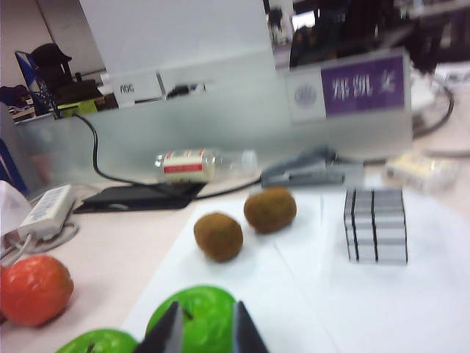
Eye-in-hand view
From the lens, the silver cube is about 13.3 inches away.
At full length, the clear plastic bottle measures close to 8.1 inches.
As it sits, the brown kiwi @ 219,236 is 2.0 inches tall.
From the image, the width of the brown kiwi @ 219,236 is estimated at 2.5 inches.
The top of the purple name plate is 6.2 inches above the table.
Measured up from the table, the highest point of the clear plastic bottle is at 2.4 inches.
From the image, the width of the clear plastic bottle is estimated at 2.5 inches.
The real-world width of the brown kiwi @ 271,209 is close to 2.6 inches.
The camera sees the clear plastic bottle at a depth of 24.8 inches.
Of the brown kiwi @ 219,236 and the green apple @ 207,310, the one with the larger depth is the brown kiwi.
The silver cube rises 2.3 inches from the table.
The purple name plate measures 3.0 inches across.
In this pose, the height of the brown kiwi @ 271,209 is 1.9 inches.
